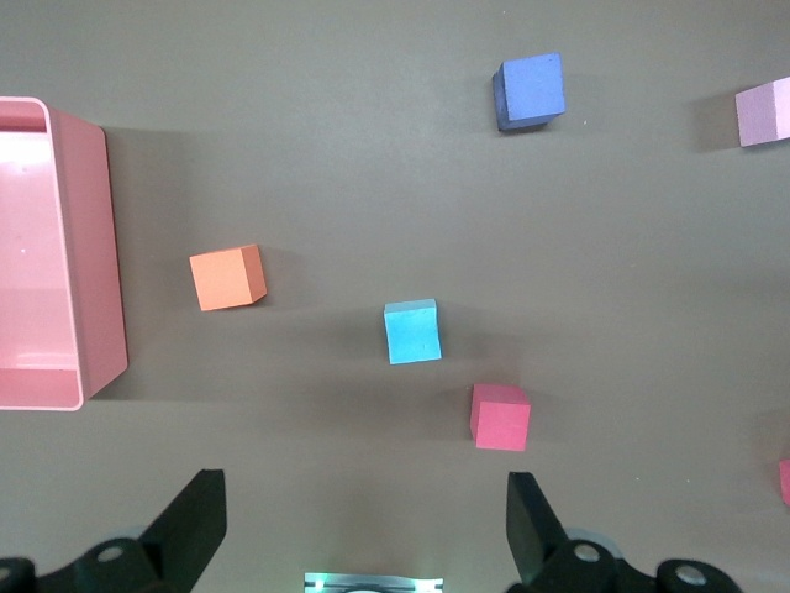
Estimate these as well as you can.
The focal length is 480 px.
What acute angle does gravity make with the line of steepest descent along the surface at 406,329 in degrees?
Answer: 86 degrees.
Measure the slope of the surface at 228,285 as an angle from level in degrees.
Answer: 0 degrees.
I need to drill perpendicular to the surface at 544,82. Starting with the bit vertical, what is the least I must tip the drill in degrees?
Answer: 2 degrees.
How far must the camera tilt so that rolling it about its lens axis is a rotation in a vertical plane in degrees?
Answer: 79 degrees.
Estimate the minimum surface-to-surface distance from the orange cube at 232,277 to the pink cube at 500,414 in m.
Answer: 0.276 metres.
